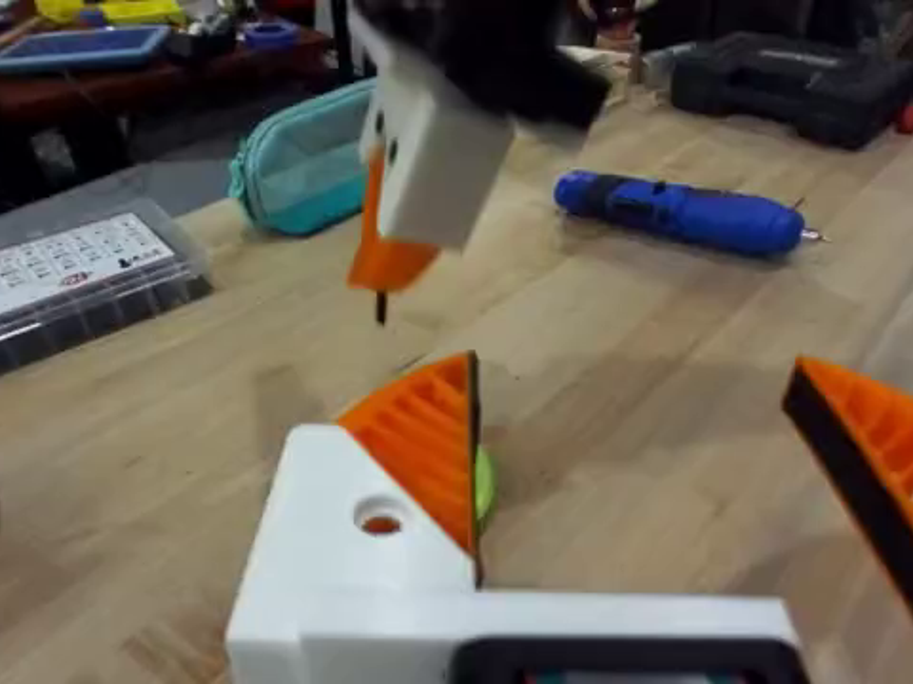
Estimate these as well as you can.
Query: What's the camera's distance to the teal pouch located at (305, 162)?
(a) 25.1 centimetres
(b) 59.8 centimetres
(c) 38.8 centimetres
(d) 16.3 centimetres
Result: b
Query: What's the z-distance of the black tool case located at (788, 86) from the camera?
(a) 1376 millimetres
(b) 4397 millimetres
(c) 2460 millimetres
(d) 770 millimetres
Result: d
